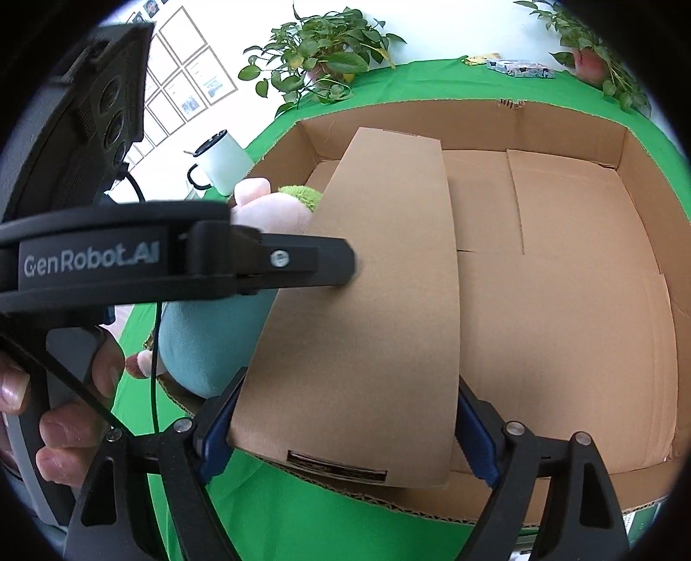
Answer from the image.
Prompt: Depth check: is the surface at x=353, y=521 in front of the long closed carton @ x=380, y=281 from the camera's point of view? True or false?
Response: False.

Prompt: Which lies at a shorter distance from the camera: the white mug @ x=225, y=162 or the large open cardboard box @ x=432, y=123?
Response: The large open cardboard box.

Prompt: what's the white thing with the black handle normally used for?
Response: holding drinks

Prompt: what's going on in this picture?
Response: A hand-held gripper is holding a brown cardboard carton over a big cardboard box on a green-covered table, with a plush toy, a mug and potted plants nearby.

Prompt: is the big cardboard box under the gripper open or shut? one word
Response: Open

